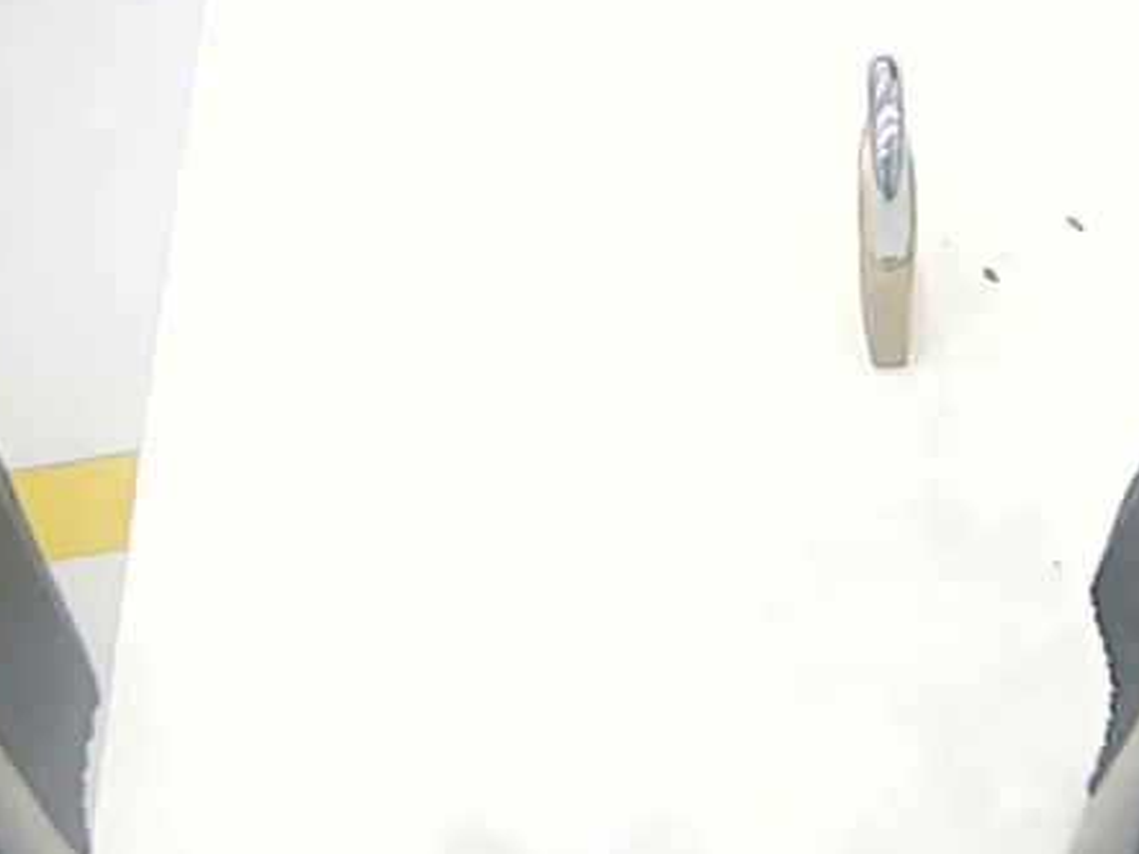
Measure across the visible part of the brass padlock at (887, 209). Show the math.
Physical span ≈ 6.7 cm
Endpoints: (887, 57), (887, 369)
Apparent span = 369 − 57 = 312 px
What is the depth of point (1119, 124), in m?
0.290
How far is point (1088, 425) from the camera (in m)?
0.254
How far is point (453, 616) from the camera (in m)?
0.264
